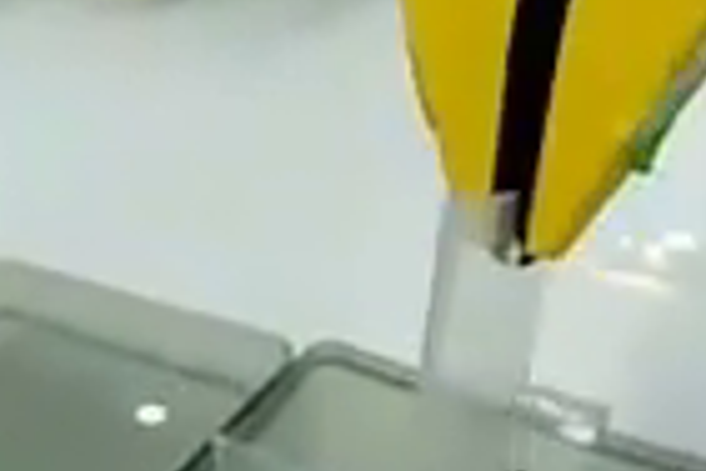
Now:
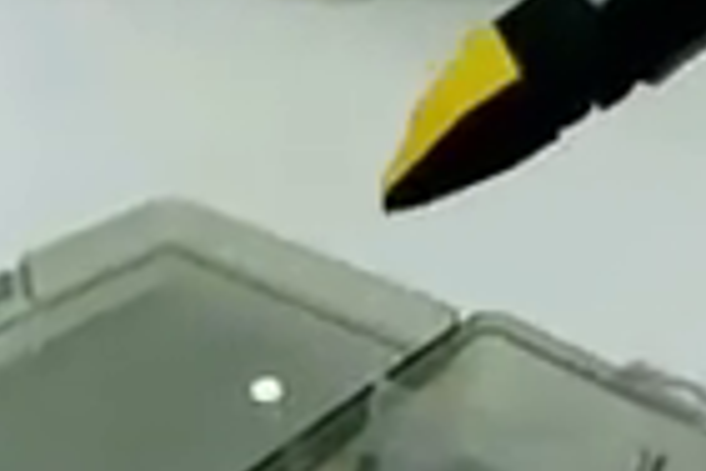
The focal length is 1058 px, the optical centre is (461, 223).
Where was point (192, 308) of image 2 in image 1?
[30, 372]
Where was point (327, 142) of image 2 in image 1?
[151, 167]
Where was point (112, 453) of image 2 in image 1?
out of view
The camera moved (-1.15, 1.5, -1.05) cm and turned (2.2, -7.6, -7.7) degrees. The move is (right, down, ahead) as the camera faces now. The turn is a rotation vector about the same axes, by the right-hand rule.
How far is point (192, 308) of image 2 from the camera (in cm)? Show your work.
In image 1: (30, 372)
Lens distortion: too large to triangulate
Depth ~ 30.0 cm
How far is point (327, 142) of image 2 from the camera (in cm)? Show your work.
In image 1: (151, 167)
Lens distortion: too large to triangulate
Depth ~ 47.6 cm
